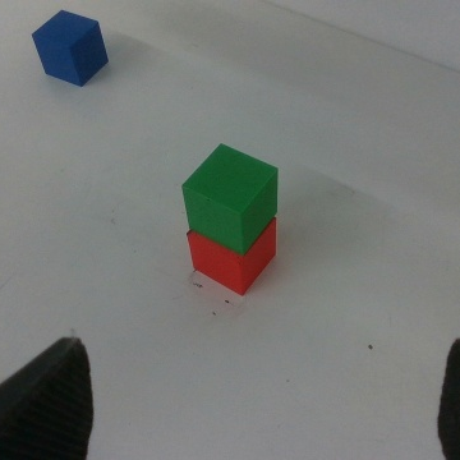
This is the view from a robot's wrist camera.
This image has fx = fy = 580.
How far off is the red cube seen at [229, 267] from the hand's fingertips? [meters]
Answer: Looks like 0.332 m.
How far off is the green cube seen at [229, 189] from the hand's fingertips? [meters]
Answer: Looks like 0.287 m.
